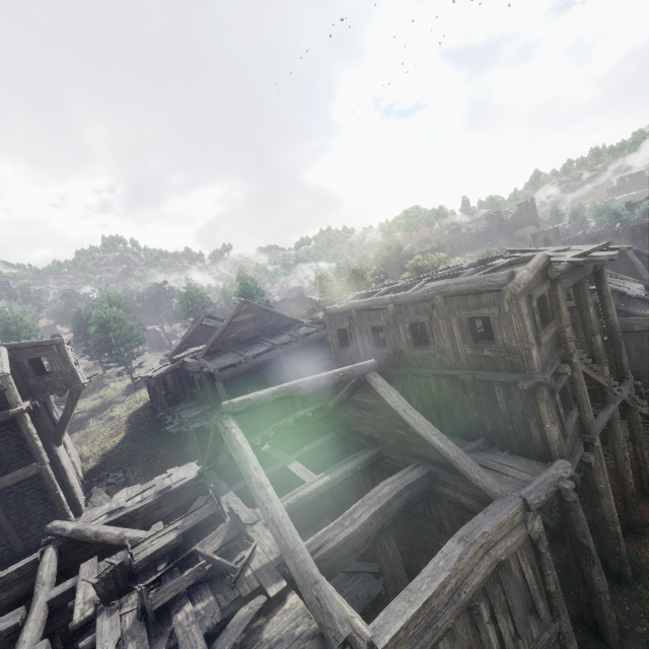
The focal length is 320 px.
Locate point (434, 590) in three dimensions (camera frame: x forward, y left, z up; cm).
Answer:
(559, -189, -458)

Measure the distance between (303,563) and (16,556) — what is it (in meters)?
19.1

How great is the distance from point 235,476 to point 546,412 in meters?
10.9

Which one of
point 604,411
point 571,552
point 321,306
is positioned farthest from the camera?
point 321,306

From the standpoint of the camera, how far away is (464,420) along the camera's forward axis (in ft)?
36.7

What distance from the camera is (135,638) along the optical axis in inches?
235

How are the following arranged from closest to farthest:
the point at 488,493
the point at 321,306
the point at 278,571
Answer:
the point at 278,571 < the point at 488,493 < the point at 321,306

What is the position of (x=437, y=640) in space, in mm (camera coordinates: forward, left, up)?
(5441, -1896, -5297)

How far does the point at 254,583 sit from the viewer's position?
655cm

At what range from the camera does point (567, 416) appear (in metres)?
9.86

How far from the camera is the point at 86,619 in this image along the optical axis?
658cm

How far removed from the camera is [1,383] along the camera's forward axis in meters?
14.4

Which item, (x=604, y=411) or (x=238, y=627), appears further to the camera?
(x=604, y=411)

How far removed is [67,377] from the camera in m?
17.7

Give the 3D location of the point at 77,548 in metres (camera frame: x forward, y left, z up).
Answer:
(10.01, 7.62, -6.90)

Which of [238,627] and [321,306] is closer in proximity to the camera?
[238,627]

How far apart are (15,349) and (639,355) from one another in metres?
34.0

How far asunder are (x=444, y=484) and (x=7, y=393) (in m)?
18.5

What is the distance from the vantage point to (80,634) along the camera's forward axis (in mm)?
10070

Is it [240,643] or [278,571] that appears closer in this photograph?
[240,643]

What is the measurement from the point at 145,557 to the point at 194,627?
8.06 ft

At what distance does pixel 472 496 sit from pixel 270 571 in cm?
502

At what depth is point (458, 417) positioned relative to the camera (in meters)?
11.3
